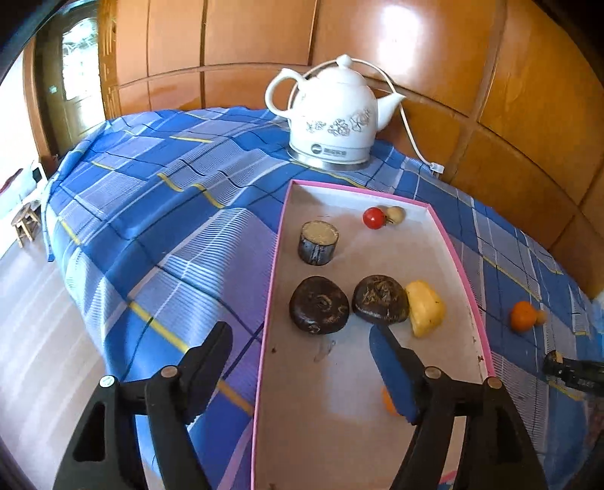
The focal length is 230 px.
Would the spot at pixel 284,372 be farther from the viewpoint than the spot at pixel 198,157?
Nope

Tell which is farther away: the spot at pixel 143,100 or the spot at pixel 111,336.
Looking at the spot at pixel 143,100 and the spot at pixel 111,336, the one further back is the spot at pixel 143,100.

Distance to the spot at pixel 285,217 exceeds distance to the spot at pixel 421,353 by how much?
Along the optical axis, the spot at pixel 285,217 is offset behind the spot at pixel 421,353 by 6.3 cm.

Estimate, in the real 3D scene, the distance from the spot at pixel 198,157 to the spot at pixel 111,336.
Between the spot at pixel 198,157 and the spot at pixel 111,336, the distance is 29.7 cm.

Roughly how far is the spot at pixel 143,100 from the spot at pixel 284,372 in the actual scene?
The actual distance between the spot at pixel 143,100 and the spot at pixel 284,372 is close to 117.4 cm.

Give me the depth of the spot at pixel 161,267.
The camera sees the spot at pixel 161,267 at a depth of 19.7 cm.

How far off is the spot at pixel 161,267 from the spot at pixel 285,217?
The spot at pixel 285,217 and the spot at pixel 161,267 are 13.4 cm apart.

